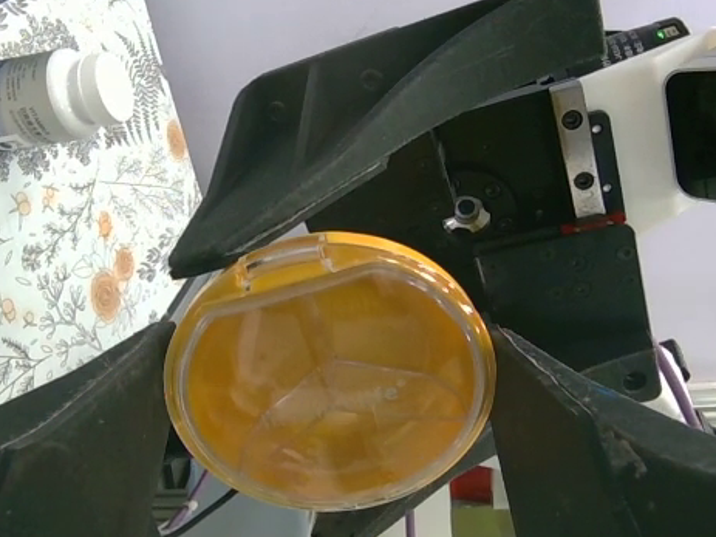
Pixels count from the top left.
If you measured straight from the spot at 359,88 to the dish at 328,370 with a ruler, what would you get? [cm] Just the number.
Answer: 8.1
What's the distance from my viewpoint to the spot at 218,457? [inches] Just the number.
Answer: 5.2
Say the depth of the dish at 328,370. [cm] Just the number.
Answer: 13.0
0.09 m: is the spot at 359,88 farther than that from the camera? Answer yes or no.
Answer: yes
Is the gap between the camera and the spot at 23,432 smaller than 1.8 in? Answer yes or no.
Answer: no
